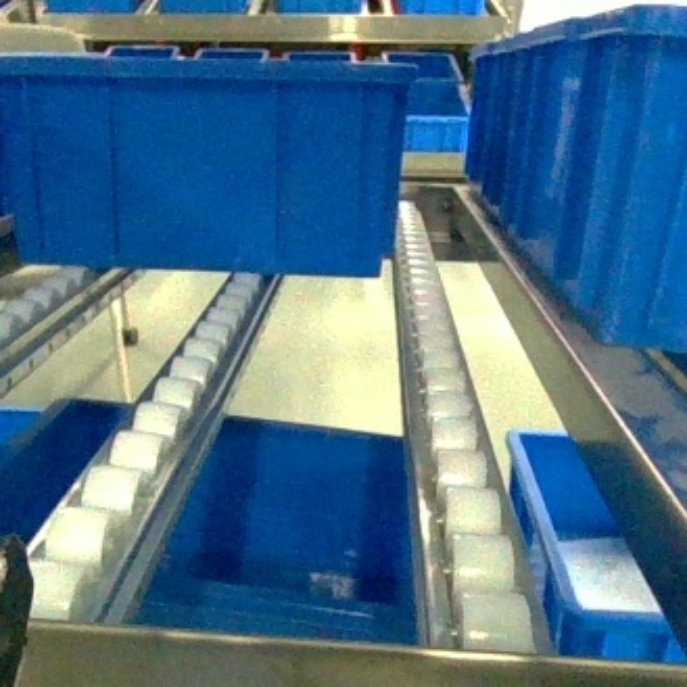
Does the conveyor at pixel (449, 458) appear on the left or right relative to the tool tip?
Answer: right
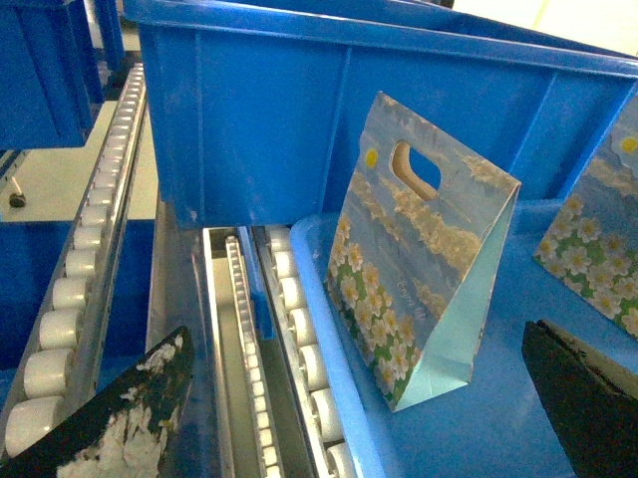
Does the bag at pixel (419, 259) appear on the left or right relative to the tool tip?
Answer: right
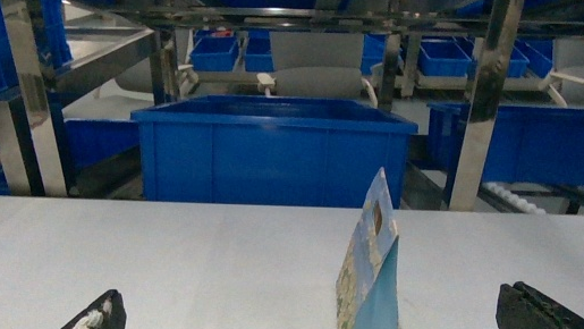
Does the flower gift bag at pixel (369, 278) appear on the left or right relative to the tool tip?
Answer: right
